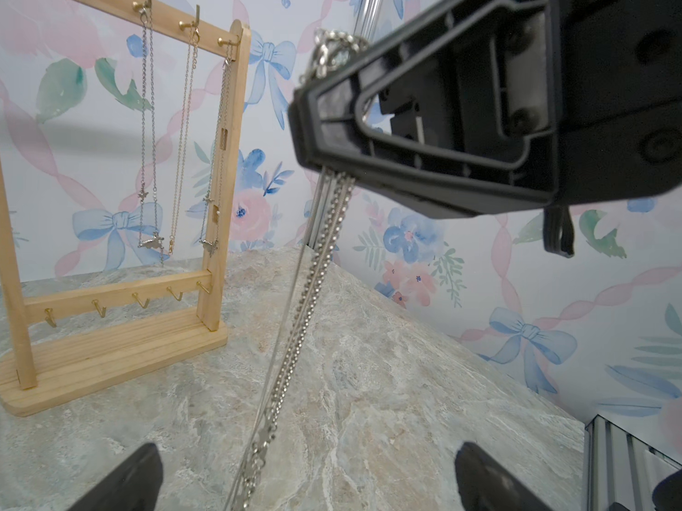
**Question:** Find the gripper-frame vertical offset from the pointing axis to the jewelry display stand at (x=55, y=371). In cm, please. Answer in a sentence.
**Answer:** Shift 14.7 cm down.

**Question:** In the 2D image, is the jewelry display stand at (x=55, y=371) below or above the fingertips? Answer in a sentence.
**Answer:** In the 2D image, the jewelry display stand at (x=55, y=371) is above the fingertips.

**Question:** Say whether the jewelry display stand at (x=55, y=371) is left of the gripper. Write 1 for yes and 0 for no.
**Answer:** 1

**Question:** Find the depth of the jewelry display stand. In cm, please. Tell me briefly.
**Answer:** Close to 33.6 cm.

